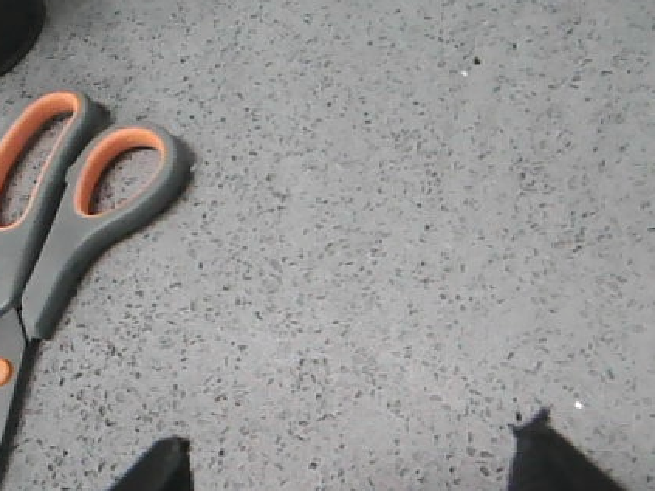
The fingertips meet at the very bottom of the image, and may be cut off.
Query: How far does the hand need to go straight ahead to be even with the scissors?
A: 407 mm
B: 261 mm
C: 167 mm
Result: C
Query: Figure out whether the scissors lies left or right of the hand.
A: right
B: left
Result: B
